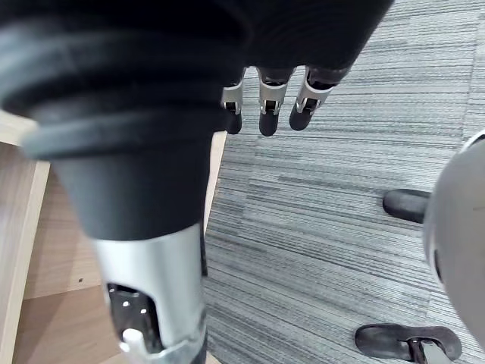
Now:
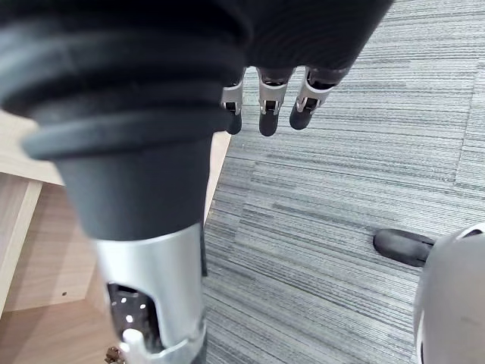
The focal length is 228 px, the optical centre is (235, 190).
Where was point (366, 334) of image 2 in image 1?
[380, 294]
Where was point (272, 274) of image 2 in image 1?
[283, 245]
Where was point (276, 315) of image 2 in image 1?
[290, 284]
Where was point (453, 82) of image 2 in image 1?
[455, 35]
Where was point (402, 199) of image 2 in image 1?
[409, 159]
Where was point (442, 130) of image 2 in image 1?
[447, 85]
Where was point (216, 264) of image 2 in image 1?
[226, 240]
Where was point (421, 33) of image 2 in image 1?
out of view
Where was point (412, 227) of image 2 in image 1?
[421, 186]
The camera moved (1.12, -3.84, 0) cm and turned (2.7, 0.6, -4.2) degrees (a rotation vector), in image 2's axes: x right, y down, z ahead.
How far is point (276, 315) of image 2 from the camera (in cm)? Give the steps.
In image 1: (290, 284)
Lens distortion: small
With the camera's turn undone = (290, 284) rotated by (-2.7, -0.6, 4.2) degrees = (281, 300)
Parallax in y = 300 - 315 = -15 px
Pixels from centre = 300 - 190 = 110 px
Depth = (focal length * move down - pixels from centre * move ahead) / parallax = (228 * (-3.84) - 110 * 0) / (-15) = (-875.52 - 0) / (-15) = -875.52 / (-15) = 58.4 cm
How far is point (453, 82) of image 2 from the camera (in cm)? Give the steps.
In image 1: (455, 35)
Lens distortion: too large to triangulate
Depth by eye ≈ 50.8 cm
